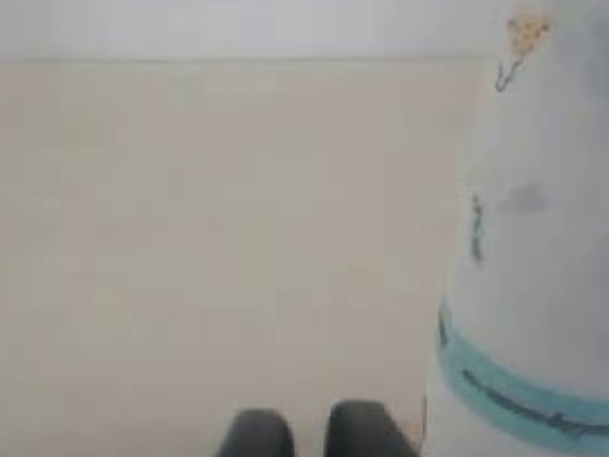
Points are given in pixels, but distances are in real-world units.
The direct distance between the point at (349, 97) and the point at (100, 451) works out to 31.7 centimeters.
The depth of the point at (419, 5) is 67.9 centimeters.
Measured from the camera, the point at (210, 165) is 57.3 centimeters away.
The distance from the camera to the point at (100, 451) comes out to 39.0 centimeters.
From the lens, the point at (466, 392) is about 31.9 centimeters away.
The point at (176, 287) sits 47.8 centimeters from the camera.
